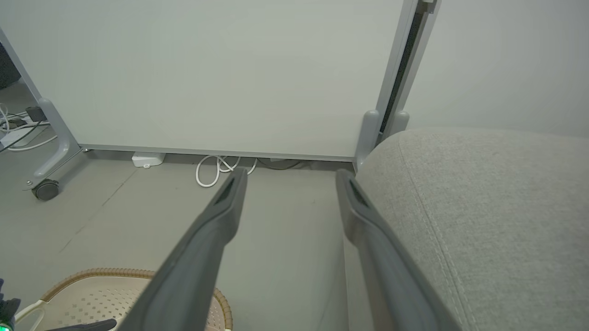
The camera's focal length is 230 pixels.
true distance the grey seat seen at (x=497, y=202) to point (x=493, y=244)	5 centimetres
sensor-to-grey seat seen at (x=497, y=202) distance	20 centimetres
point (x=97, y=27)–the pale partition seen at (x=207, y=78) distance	27 centimetres
